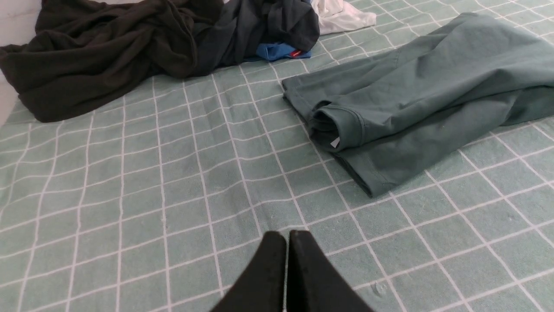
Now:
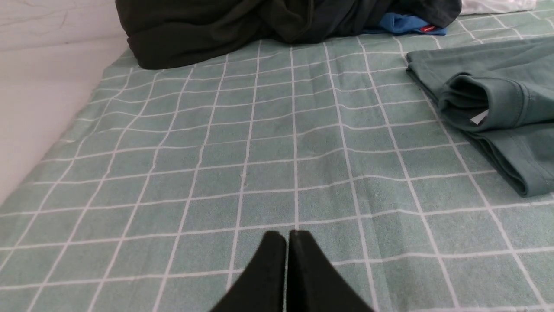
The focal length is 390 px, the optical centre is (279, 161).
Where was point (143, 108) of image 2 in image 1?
[53, 167]
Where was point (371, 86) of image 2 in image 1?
[257, 116]
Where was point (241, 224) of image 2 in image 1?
[170, 264]
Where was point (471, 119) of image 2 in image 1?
[331, 143]
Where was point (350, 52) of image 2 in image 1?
[236, 84]
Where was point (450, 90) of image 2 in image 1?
[314, 119]
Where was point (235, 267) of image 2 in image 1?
[172, 301]
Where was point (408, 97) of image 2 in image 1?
[287, 123]
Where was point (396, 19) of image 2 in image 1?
[269, 48]
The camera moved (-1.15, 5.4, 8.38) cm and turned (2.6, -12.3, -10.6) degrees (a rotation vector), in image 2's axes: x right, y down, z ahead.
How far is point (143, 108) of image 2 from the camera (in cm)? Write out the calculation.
Match in image 1: (53, 167)
Lens distortion: small
With the camera's turn undone = (53, 167) rotated by (-2.6, 12.3, 10.6) degrees = (154, 153)
Parallax in y = 153 − 108 = 45 px
Pixels from centre = 153 − 161 = -8 px
Depth = (focal length × move down − pixels from centre × move ahead) ÷ parallax = (390 × 5.4 − (-8) × 8.38) ÷ 45 = (2106 − (-67.04)) ÷ 45 = 2173.04 ÷ 45 = 48.3 cm
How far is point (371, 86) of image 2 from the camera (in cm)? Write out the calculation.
Match in image 1: (257, 116)
Lens distortion: small
With the camera's turn undone = (257, 116) rotated by (-2.6, 12.3, 10.6) degrees = (348, 138)
Parallax in y = 138 − 86 = 52 px
Pixels from centre = 138 − 161 = -23 px
Depth = (focal length × move down − pixels from centre × move ahead) ÷ parallax = (390 × 5.4 − (-23) × 8.38) ÷ 52 = (2106 − (-192.74)) ÷ 52 = 2298.74 ÷ 52 = 44.2 cm
